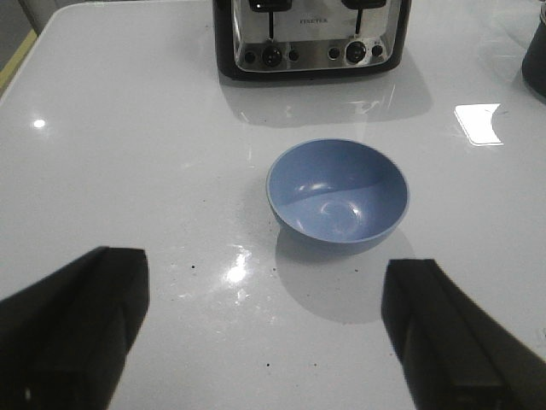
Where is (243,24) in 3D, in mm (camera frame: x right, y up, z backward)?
(-39, 208, -541)

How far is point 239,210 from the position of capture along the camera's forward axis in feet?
1.478

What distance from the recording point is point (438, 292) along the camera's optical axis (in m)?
0.093

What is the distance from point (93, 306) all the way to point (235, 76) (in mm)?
542

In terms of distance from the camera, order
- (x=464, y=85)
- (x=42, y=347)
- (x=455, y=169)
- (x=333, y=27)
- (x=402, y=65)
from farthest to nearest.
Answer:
(x=402, y=65) > (x=464, y=85) > (x=333, y=27) > (x=455, y=169) > (x=42, y=347)

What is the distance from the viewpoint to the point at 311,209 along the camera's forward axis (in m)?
0.442

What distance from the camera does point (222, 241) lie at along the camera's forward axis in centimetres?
42.3

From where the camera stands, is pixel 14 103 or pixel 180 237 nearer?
pixel 180 237

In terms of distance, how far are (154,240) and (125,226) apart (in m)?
0.038

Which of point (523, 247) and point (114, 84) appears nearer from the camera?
point (523, 247)

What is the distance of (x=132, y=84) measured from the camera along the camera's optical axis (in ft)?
2.022

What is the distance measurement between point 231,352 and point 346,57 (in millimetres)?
411

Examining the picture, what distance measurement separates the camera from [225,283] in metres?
0.391

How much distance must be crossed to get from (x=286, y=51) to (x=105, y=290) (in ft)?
1.722

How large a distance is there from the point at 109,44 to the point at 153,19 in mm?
103

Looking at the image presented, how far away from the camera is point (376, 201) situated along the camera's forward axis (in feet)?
1.414

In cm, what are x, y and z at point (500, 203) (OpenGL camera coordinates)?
(24.2, -1.9, -45.0)

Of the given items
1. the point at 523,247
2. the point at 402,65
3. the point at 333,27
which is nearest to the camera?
the point at 523,247

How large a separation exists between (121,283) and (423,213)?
15.73 inches

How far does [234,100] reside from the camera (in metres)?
0.586

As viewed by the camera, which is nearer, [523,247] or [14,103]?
[523,247]

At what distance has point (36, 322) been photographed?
76 mm

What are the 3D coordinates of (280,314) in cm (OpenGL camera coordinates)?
(0.6, -11.3, -36.9)
